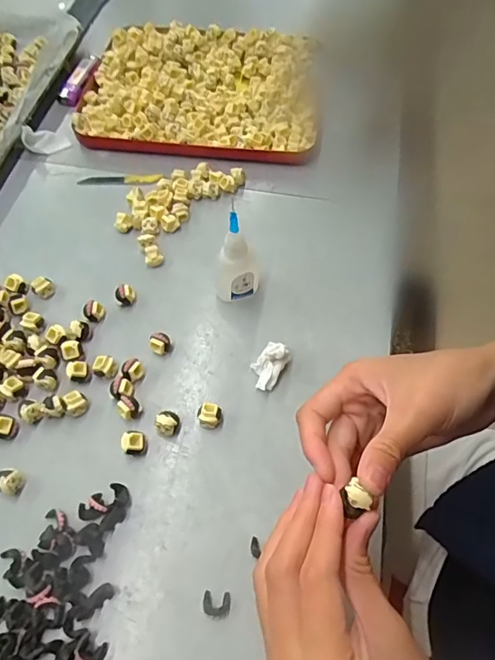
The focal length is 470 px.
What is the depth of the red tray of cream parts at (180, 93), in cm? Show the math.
Opposite edges: (80, 97), (317, 116)
True span: about 25.5 cm
Apparent span = sqrt((317 - 80)^2 + (116 - 97)^2) = 238 px
Distance = focal length * true span / apparent span = 470 * 25.5 / 238 = 50.4 cm
